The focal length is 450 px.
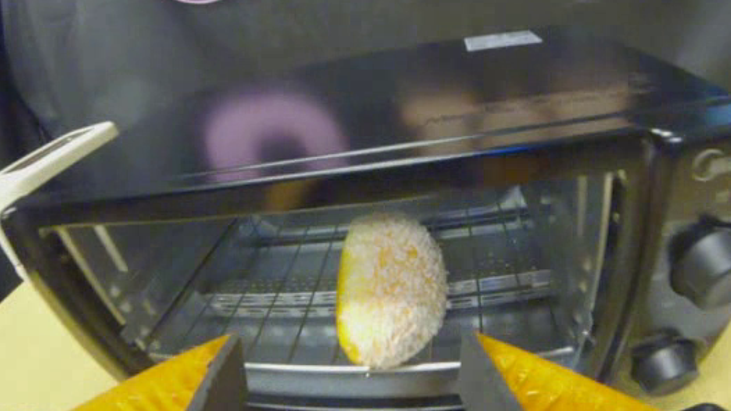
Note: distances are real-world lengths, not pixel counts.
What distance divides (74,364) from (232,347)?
334 millimetres

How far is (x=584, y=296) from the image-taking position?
0.623ft

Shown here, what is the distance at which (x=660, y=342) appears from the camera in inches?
6.57

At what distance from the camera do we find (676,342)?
16.7cm

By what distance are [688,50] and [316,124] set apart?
0.62 metres

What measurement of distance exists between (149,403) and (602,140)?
0.15 metres

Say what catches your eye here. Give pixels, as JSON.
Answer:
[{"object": "black toaster oven", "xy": [432, 203]}]

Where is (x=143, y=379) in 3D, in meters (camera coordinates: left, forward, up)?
(0.063, 0.111, -0.059)

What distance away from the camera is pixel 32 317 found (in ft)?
1.38

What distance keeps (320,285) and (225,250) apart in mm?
84

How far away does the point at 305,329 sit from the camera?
0.30 metres

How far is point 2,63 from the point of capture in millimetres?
655

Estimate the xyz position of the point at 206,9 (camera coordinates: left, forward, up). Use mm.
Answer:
(242, 595, 335)

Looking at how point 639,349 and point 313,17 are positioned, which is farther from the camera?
point 313,17

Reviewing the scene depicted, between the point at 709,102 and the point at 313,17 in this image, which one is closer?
the point at 709,102

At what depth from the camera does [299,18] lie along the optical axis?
0.58m

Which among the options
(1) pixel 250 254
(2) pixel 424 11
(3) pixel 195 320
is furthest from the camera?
(2) pixel 424 11

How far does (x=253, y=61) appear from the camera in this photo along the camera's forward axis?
63.6 centimetres
